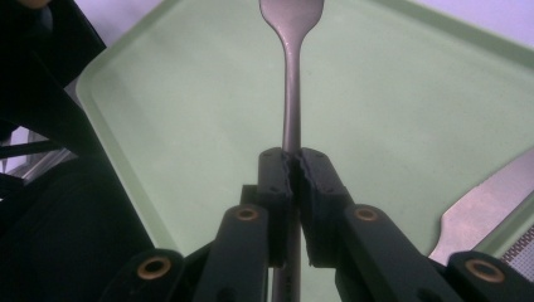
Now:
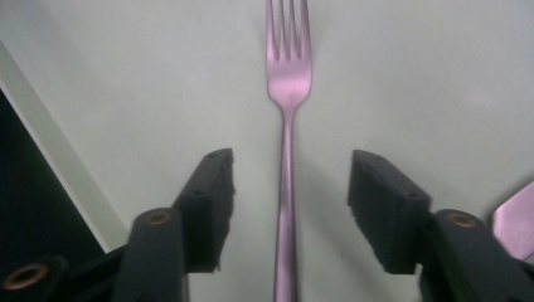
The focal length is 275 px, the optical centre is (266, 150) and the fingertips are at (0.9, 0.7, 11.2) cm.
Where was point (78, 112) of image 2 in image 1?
[149, 162]
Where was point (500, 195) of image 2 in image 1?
[447, 205]
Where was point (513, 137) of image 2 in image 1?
[452, 161]
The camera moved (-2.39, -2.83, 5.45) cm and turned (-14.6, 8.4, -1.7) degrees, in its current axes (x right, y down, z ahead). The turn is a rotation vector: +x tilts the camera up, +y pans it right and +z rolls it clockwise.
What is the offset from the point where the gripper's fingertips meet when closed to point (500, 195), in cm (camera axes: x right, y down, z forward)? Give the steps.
Match in image 1: (447, 205)
Lens distortion: small
With the camera's turn undone = (447, 205) rotated by (14.6, -8.4, 1.7) degrees = (391, 137)
Parallax in x = 391 - 500 = -109 px
Pixels from centre = 391 - 266 = 125 px
Depth = (focal length × move right - pixels from centre × move ahead) / parallax = (275 × (-2.39) - 125 × 5.45) / (-109) = (-657.25 - 681.25) / (-109) = -1338.5 / (-109) = 12.3 cm
Right of the camera = (x - centre x) × depth / focal length = (500 - 266) × 12.3 / 275 = 10.5 cm
Down from the camera = (y - centre y) × depth / focal length = (195 - 150) × 12.3 / 275 = 2.0 cm
From the fingertips = (right, down, depth) - fingertips = (10.5, 2.0, 12.3) - (0.9, 0.7, 11.2) = (9.6, 1.3, 1.1) cm
Between the fingers? no
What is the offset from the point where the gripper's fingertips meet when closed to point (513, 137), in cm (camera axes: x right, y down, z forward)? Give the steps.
Match in image 1: (452, 161)
Lens distortion: small
With the camera's turn undone = (452, 161) rotated by (14.6, -8.4, 1.7) degrees = (402, 97)
Parallax in x = 402 - 513 = -111 px
Pixels from centre = 402 - 266 = 136 px
Depth = (focal length × move right - pixels from centre × move ahead) / parallax = (275 × (-2.39) - 136 × 5.45) / (-111) = (-657.25 - 741.2) / (-111) = -1398.45 / (-111) = 12.6 cm
Right of the camera = (x - centre x) × depth / focal length = (513 - 266) × 12.6 / 275 = 11.3 cm
Down from the camera = (y - centre y) × depth / focal length = (137 - 150) × 12.6 / 275 = -0.6 cm
From the fingertips = (right, down, depth) - fingertips = (11.3, -0.6, 12.6) - (0.9, 0.7, 11.2) = (10.4, -1.3, 1.4) cm
Between the fingers? no
